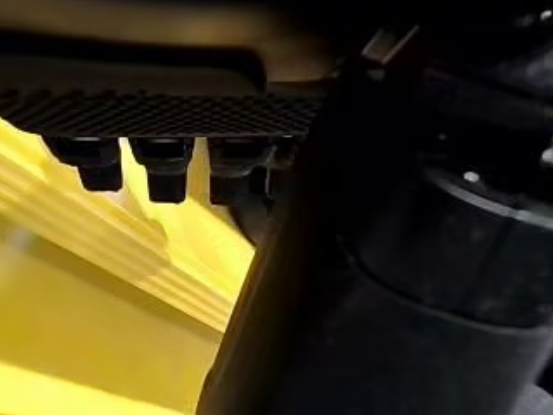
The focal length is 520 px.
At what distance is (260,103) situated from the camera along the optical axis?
0.241ft

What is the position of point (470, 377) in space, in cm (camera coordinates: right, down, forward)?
(2.6, 2.3, 7.3)

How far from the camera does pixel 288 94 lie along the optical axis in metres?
0.072

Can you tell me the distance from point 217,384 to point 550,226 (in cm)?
5.4

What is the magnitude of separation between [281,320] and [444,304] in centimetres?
2.1

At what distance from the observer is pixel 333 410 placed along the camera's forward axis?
0.245ft

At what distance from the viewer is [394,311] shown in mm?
71

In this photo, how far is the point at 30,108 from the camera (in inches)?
3.00

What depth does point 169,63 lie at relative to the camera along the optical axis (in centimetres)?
6.5

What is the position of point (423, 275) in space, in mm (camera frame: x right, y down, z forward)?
(18, 9, 69)

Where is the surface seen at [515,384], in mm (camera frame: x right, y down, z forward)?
(31, 24, 74)

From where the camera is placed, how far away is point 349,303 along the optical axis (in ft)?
0.232

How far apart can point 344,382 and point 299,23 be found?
47mm

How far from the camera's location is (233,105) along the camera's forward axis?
74 mm

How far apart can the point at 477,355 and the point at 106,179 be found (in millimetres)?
122

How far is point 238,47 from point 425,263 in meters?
0.035

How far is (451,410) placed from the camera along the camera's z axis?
0.075 metres

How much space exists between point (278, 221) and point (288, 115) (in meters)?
0.015
